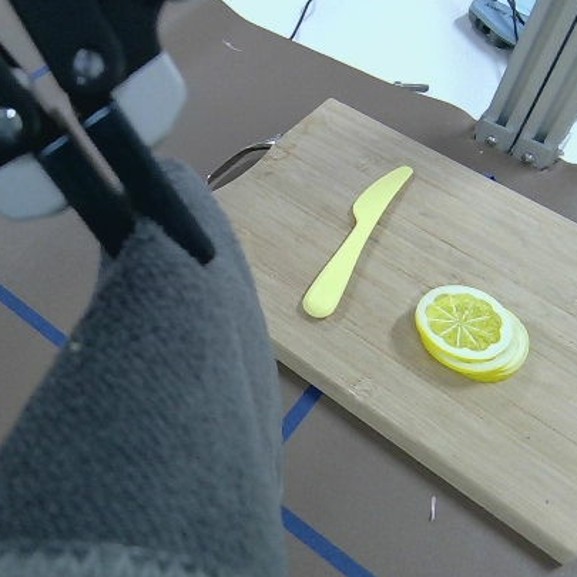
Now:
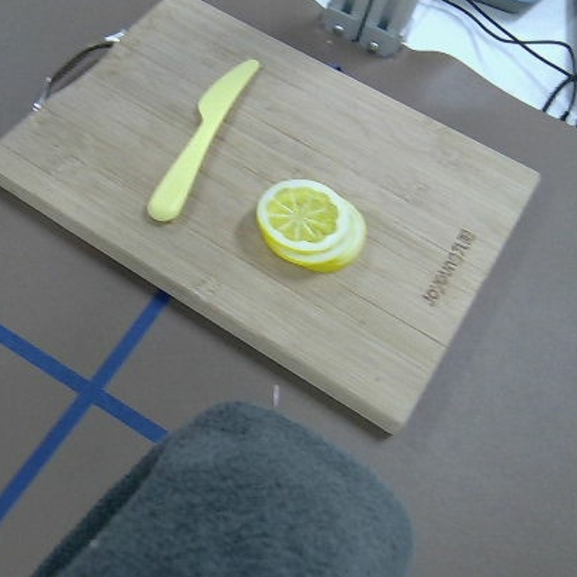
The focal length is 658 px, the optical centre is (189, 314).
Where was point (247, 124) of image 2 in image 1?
[401, 228]
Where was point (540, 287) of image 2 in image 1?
out of view
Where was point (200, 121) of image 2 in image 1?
[354, 223]
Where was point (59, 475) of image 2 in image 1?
hidden
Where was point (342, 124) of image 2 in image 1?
[499, 233]
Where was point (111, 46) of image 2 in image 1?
[268, 148]
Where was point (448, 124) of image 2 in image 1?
out of view
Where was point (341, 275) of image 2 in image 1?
[503, 387]
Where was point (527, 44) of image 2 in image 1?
out of view
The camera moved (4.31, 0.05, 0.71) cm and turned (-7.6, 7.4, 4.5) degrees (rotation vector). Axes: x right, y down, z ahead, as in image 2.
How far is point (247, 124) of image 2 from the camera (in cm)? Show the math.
Same point in image 1: (401, 228)
Lens distortion: small
Corrected for the turn = (401, 228) rotated by (7.6, -7.4, -4.5) degrees = (304, 128)
Disparity in x = 304 − 247 = 57 px
Pixels from centre = 304 − 189 = 115 px
Depth = (focal length × move right − pixels from centre × move ahead) ÷ disparity = (658 × 4.31 − 115 × 0.71) ÷ 57 = (2835.98 − 81.65) ÷ 57 = 2754.33 ÷ 57 = 48.3 cm
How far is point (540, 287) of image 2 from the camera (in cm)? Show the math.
Same point in image 1: out of view, so can't triangulate
Depth by eye ≈ 45.0 cm
